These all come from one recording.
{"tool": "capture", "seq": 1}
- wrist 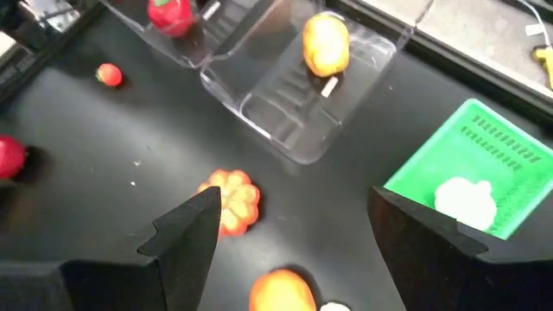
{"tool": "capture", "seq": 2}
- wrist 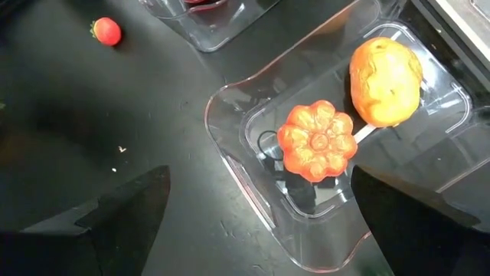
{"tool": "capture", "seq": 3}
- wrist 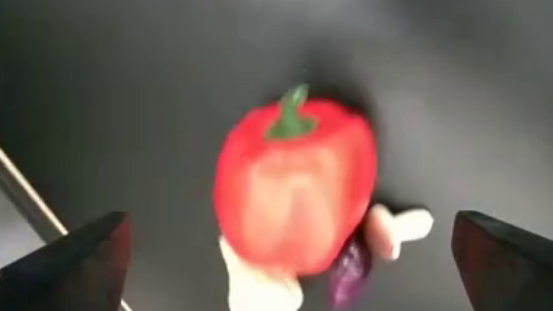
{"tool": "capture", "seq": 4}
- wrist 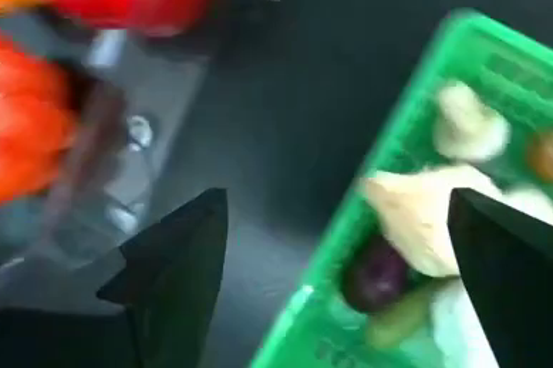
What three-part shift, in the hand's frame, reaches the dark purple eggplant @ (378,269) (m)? 0.019 meters right, then 0.061 meters down, then 0.062 meters forward
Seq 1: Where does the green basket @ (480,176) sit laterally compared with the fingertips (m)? 0.240 meters right
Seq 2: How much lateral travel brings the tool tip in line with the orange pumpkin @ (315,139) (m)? 0.058 meters right
